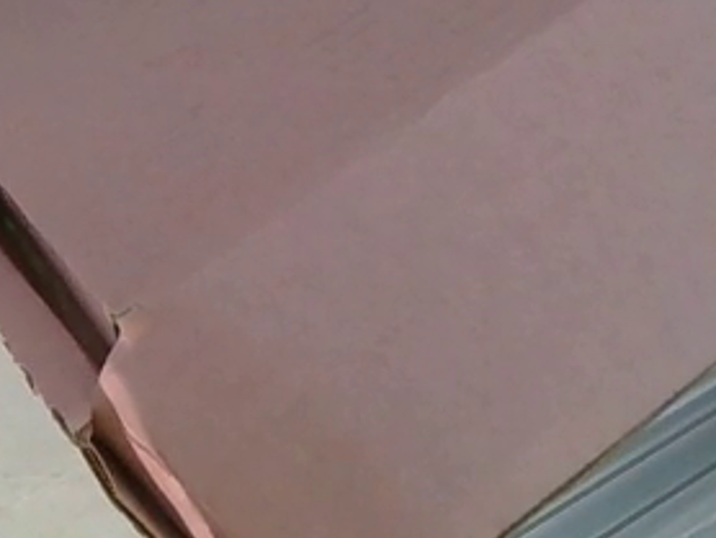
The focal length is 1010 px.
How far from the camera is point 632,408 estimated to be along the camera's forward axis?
91 mm

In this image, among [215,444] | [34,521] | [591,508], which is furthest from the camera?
[591,508]

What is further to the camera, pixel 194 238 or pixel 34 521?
pixel 34 521

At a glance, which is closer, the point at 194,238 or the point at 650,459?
the point at 194,238

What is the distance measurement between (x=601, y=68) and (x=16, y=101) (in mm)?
75

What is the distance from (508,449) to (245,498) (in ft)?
0.075

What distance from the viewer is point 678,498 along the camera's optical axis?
0.408 metres

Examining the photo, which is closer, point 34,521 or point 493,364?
point 493,364

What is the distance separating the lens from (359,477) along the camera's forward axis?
0.087m

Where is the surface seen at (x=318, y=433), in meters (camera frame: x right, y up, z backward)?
(-0.004, -0.014, -0.089)

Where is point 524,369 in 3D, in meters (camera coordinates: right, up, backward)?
(0.014, -0.009, -0.092)

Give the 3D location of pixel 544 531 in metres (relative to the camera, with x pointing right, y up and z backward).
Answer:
(0.065, -0.093, -0.370)

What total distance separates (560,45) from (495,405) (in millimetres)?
39

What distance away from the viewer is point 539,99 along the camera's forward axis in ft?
0.338

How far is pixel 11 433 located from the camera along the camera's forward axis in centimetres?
22.9

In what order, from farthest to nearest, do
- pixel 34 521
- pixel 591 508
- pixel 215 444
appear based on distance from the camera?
1. pixel 591 508
2. pixel 34 521
3. pixel 215 444

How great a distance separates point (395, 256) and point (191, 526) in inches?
1.21

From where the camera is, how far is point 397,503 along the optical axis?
0.086 meters

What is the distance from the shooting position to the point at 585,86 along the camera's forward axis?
0.104 meters

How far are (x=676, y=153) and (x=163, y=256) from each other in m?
0.051

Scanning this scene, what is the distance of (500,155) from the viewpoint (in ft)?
0.329

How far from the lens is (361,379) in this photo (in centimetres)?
9.1

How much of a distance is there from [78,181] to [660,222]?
62 millimetres
